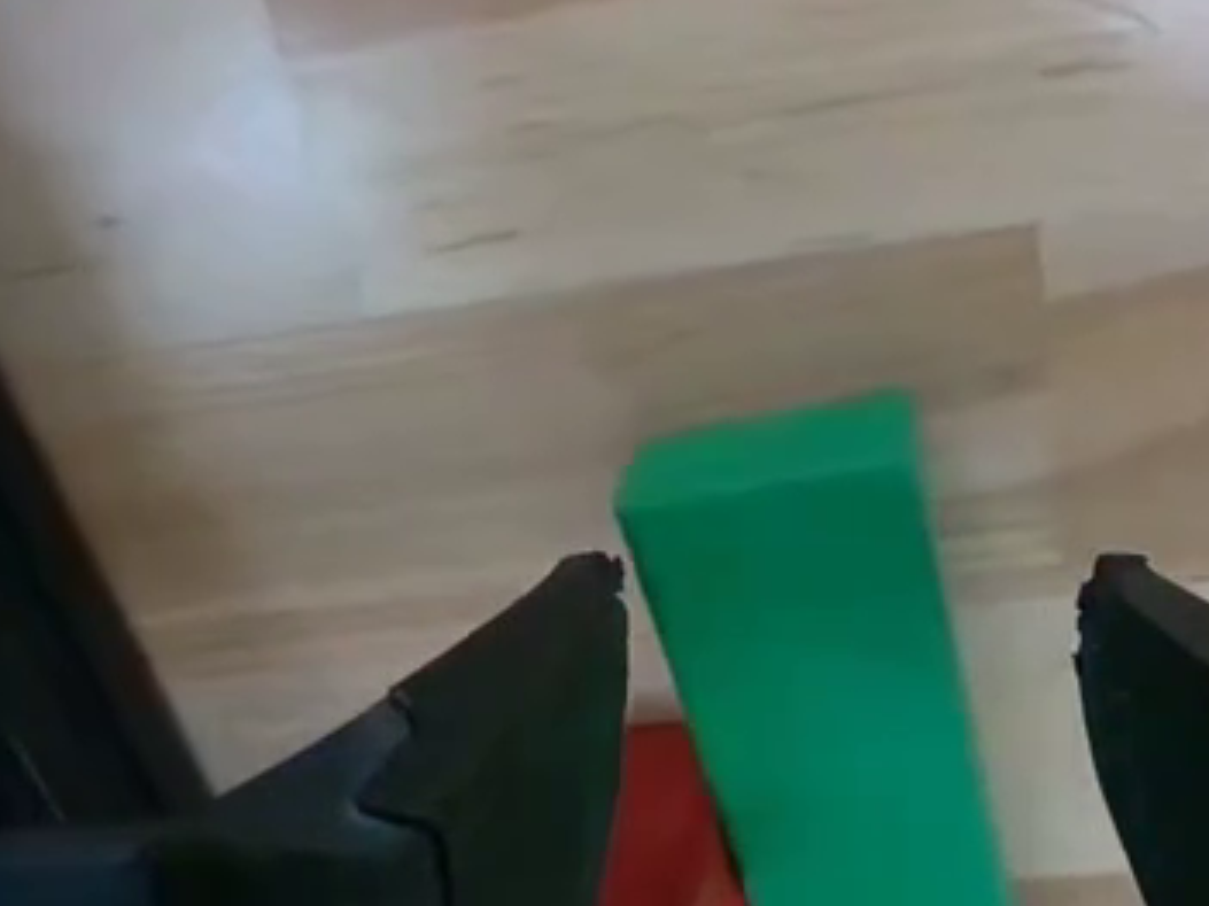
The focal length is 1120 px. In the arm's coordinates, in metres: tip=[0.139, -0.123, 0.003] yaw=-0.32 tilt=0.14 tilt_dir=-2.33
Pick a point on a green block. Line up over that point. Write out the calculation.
Green block: pixel (811, 690)
Spot straight below the gripper: (856, 594)
Gap right in the picture ≈ -0.004 m
Gap up in the picture ≈ -0.012 m
Picture right, in the arm's axes = (cos(yaw), sin(yaw)) = (cos(-0.32), sin(-0.32)) = (0.949, -0.315)
Picture up, in the arm's axes = (-sin(yaw), cos(yaw)) = (0.315, 0.949)
Move = gap right × picture right + gap up × picture up = -0.004 × (0.949, -0.315) + (-0.012) × (0.315, 0.949) = (-0.008, -0.010) m
Goal = tip + move = (0.139, -0.123) + (-0.008, -0.010) = (0.131, -0.133) m
Distance to move = √((-0.008)² + (-0.010)²) = 0.013 m
Lined up before the move (within 0.02 m)? 0.013 < 0.02, so yes
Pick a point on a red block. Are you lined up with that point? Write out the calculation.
Red block: pixel (666, 876)
Spot straight below the gripper: (856, 594)
Gap right in the picture ≈ -0.019 m
Gap up in the picture ≈ -0.032 m
Picture right, in the arm's axes = (cos(yaw), sin(yaw)) = (cos(-0.32), sin(-0.32)) = (0.949, -0.315)
Picture up, in the arm's axes = (-sin(yaw), cos(yaw)) = (0.315, 0.949)
Move = gap right × picture right + gap up × picture up = -0.019 × (0.949, -0.315) + (-0.032) × (0.315, 0.949) = (-0.028, -0.024) m
Goal = tip + move = (0.139, -0.123) + (-0.028, -0.024) = (0.111, -0.147) m
Distance to move = √((-0.028)² + (-0.024)²) = 0.037 m
Lined up (within 0.02 m)? 0.037 ≥ 0.02, so no
